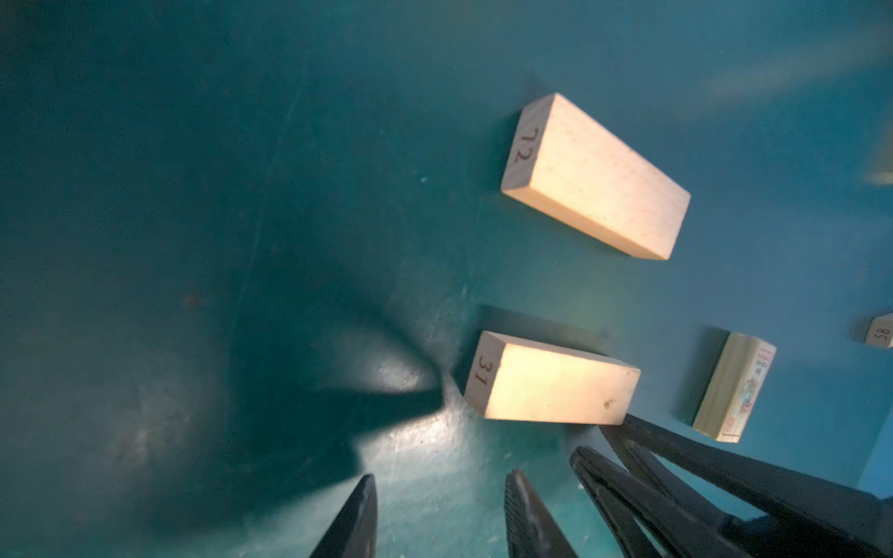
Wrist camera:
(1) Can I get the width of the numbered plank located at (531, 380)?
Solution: 2.6 cm.
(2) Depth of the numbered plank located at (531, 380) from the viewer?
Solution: 10.7 cm.
